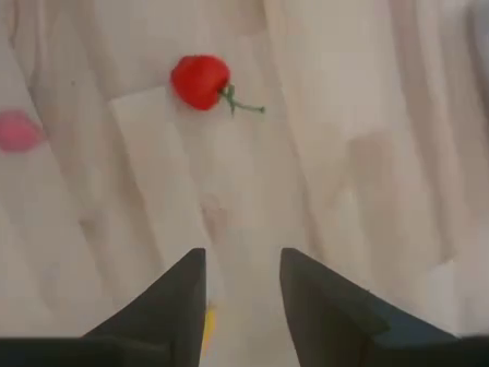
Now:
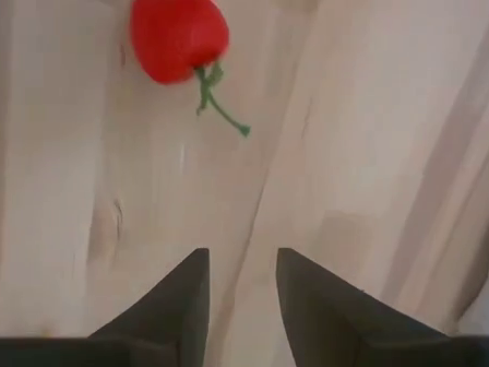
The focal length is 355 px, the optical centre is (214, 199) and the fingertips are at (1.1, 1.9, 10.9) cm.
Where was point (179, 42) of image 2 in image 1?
[205, 81]
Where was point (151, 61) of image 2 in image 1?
[194, 100]
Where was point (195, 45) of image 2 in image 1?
[212, 80]
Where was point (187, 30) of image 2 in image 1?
[203, 74]
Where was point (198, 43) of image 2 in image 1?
[213, 78]
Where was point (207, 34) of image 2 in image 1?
[216, 72]
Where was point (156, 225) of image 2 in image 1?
[241, 198]
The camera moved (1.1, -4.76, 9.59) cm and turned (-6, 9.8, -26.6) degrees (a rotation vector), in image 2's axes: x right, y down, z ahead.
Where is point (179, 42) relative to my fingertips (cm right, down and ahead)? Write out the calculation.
Same point in image 1: (205, 81)
Lens distortion: small
Corrected for the turn = (205, 81) rotated by (6, -9.8, 26.6) degrees = (210, 33)
Parallax in x = 210 - 179 = 31 px
Pixels from centre = 210 - 214 = -4 px
Depth = (focal length * move right - pixels from centre * move ahead) / parallax = (355 * 1.1 - (-4) * 9.59) / 31 = (390.5 - (-38.36)) / 31 = 428.86 / 31 = 13.8 cm
Right of the camera = (x - centre x) * depth / focal length = (179 - 214) * 13.8 / 355 = -1.4 cm
Down from the camera = (y - centre y) * depth / focal length = (42 - 199) * 13.8 / 355 = -6.1 cm
From the fingertips = (right, down, depth) - fingertips = (-1.4, -6.1, 13.8) - (1.1, 1.9, 10.9) = (-2.5, -8.0, 2.9) cm
Between the fingers? no
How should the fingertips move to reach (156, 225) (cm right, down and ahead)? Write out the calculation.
Same point in image 1: (241, 198)
Lens distortion: small
Corrected for the turn = (241, 198) rotated by (6, -9.8, 26.6) degrees = (188, 160)
Parallax in y = 160 - 225 = -65 px
Pixels from centre = 160 - 199 = -39 px
Depth = (focal length * move down - pixels from centre * move ahead) / parallax = (355 * (-4.76) - (-39) * 9.59) / (-65) = (-1689.8 - (-374.01)) / (-65) = -1315.79 / (-65) = 20.2 cm
Right of the camera = (x - centre x) * depth / focal length = (156 - 214) * 20.2 / 355 = -3.3 cm
Down from the camera = (y - centre y) * depth / focal length = (225 - 199) * 20.2 / 355 = 1.5 cm
From the fingertips = (right, down, depth) - fingertips = (-3.3, 1.5, 20.2) - (1.1, 1.9, 10.9) = (-4.4, -0.4, 9.3) cm
Between the fingers? no
